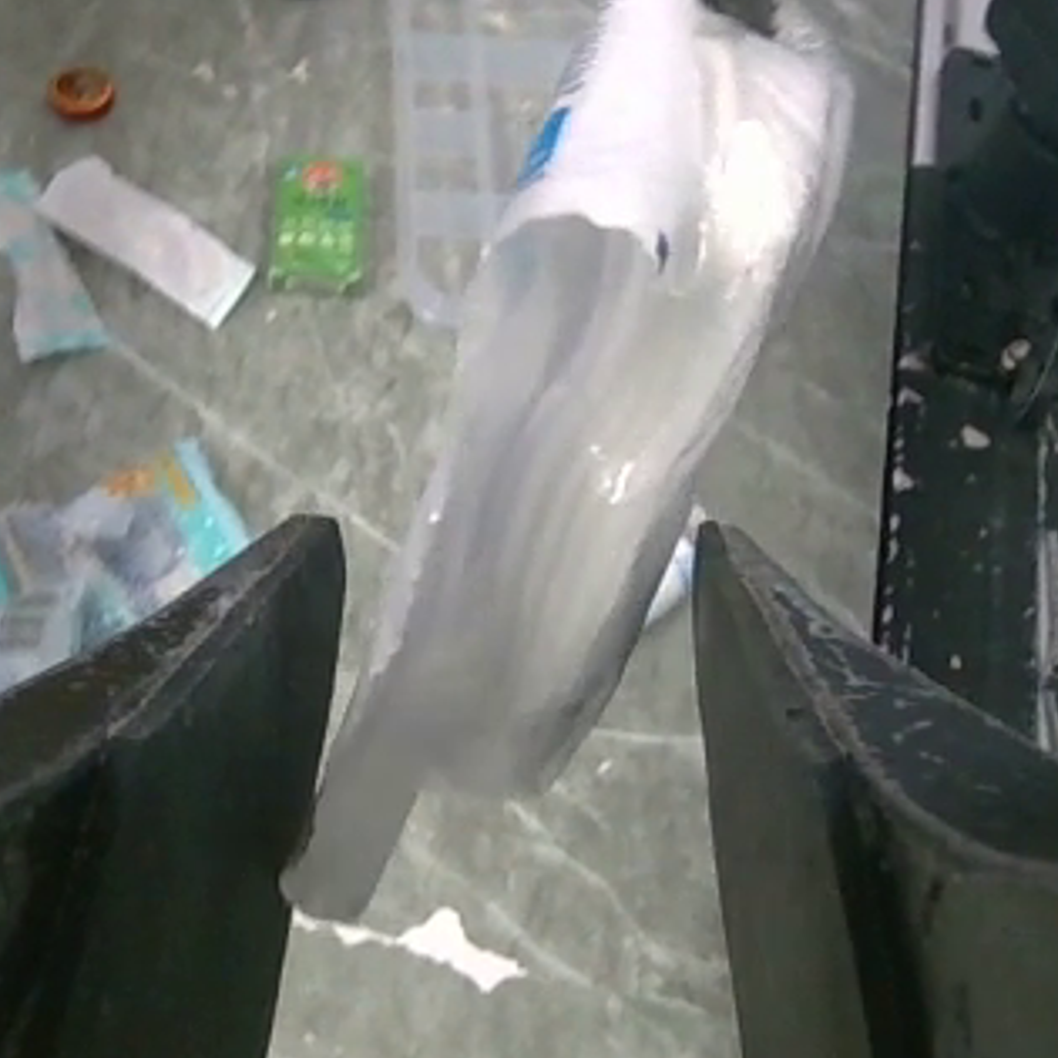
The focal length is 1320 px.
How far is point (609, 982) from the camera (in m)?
0.406
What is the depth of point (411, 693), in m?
0.104
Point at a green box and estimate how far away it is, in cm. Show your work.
Pixel: (320, 196)
Opposite edges: (273, 225), (367, 225)
Apparent size = 367 − 273 = 94 px
Actual size ≈ 3.6 cm
Distance = focal length × actual size / apparent size = 1320 × 3.6 / 94 = 50.6 cm
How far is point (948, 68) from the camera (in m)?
0.653
